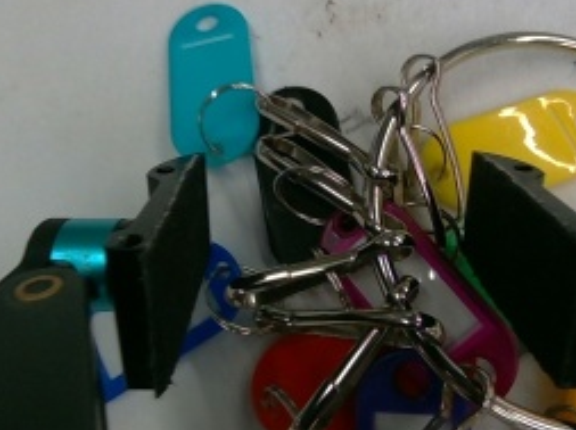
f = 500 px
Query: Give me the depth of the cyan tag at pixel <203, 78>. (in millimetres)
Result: 124 mm.
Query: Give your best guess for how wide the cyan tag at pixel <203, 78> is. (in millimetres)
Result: 21 mm.
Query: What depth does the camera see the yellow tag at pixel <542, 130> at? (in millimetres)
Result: 117 mm.
